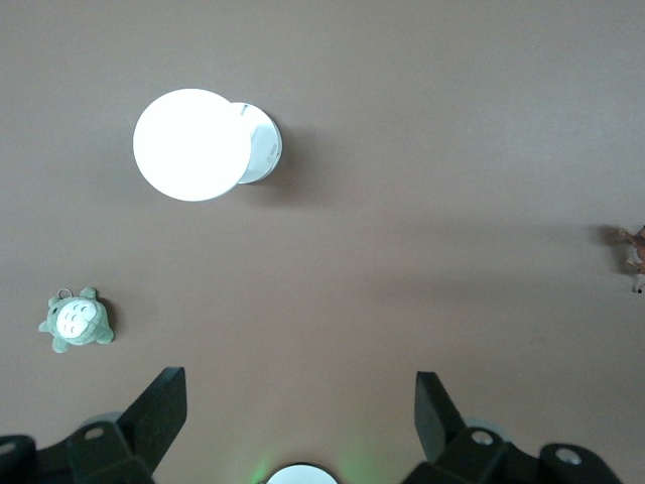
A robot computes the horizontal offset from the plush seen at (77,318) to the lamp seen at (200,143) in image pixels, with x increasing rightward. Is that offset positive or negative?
positive
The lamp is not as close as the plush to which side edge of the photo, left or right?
left
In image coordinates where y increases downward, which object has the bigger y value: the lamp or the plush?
the plush
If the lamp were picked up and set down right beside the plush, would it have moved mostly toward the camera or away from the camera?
away from the camera
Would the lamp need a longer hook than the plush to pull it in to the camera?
no
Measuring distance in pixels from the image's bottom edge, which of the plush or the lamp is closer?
the plush
